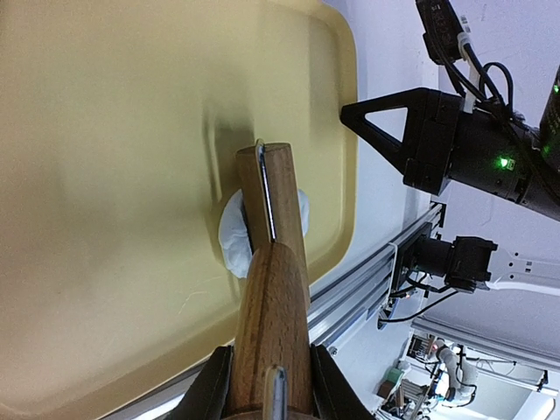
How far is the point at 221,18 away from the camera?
138mm

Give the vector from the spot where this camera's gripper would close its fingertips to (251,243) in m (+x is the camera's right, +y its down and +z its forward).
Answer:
(-0.012, -0.031, 0.064)

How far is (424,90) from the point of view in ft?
0.563

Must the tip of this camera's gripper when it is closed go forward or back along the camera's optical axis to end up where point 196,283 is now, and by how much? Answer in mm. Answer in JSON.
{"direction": "forward", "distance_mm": 69}

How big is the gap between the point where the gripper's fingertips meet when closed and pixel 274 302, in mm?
19

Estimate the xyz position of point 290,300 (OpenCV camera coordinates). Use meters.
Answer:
(0.006, 0.034, 0.102)

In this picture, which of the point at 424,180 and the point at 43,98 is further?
the point at 424,180

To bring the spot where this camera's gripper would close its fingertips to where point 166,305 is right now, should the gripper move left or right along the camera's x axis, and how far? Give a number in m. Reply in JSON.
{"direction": "left", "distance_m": 0.058}

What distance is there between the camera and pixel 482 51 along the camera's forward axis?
1.528ft

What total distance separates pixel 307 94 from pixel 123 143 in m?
0.134

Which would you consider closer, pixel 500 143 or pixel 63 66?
pixel 63 66

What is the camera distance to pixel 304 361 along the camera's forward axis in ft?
0.259

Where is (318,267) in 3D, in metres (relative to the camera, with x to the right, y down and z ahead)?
(0.039, 0.054, 0.250)

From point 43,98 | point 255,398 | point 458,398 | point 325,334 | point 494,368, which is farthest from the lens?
point 494,368

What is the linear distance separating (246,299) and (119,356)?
0.090 meters

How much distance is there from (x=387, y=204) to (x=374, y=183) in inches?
2.29

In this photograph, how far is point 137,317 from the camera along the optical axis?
137mm

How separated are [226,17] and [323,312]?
252mm

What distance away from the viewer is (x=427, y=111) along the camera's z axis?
0.553ft

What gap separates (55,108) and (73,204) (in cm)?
4.0

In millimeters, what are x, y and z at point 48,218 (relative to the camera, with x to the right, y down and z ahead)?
(-92, 6, 98)

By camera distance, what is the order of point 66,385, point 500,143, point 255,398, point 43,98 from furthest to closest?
point 500,143 > point 66,385 > point 43,98 > point 255,398

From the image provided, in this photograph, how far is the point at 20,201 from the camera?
0.289ft

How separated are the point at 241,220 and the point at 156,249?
47 mm

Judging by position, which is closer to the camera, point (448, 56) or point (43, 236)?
point (43, 236)

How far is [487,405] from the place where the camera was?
7.827 feet

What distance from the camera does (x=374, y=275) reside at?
35.7cm
